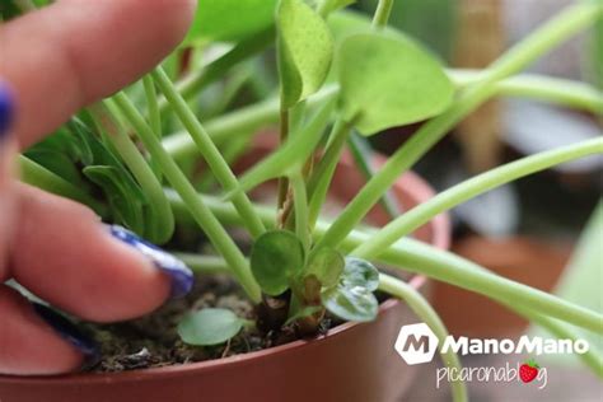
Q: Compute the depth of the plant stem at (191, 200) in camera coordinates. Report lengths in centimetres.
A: about 20.7 centimetres
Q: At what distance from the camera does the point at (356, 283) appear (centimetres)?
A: about 20.2 centimetres
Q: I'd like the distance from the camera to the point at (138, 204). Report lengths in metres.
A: about 0.214 metres
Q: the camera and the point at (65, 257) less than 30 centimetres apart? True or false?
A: true
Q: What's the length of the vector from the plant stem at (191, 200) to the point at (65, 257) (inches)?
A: about 1.1 inches
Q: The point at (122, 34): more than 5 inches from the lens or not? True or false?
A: true
